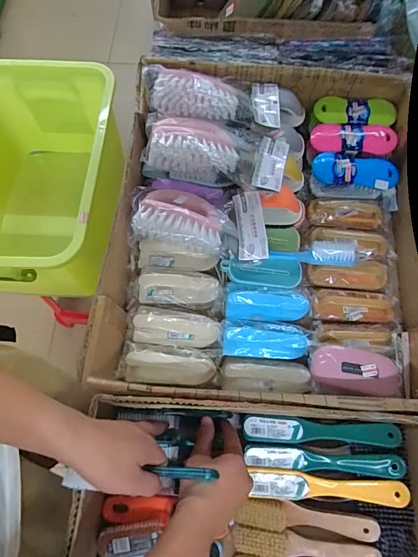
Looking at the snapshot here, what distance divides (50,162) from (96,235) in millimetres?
404

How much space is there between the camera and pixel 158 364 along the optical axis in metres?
0.548

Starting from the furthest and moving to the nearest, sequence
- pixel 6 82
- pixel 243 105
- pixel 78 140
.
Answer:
pixel 78 140, pixel 6 82, pixel 243 105

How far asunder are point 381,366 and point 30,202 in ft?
3.546

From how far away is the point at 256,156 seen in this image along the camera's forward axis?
0.621 metres

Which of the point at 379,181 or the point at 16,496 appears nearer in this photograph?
the point at 16,496

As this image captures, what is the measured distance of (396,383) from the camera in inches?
21.06

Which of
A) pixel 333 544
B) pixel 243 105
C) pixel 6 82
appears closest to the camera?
pixel 333 544

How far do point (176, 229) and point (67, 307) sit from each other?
0.853 m

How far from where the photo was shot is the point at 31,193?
3.770 feet

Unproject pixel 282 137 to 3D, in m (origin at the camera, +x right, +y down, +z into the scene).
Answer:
(0.126, -0.239, 0.633)

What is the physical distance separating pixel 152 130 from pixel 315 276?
1.160 feet

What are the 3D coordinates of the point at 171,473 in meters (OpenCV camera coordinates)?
(-0.042, 0.217, 0.413)

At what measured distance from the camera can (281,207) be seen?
0.602 metres

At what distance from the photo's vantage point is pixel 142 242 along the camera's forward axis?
61.9cm

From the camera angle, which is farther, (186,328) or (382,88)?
(382,88)

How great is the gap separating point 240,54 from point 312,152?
224 millimetres

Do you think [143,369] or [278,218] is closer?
[143,369]

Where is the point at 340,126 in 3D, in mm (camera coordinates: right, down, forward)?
(241, -279, 683)

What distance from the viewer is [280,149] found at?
24.60 inches

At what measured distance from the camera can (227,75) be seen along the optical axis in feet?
2.205

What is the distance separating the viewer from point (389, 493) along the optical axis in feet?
1.655

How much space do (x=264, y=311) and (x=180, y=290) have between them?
13.9 cm
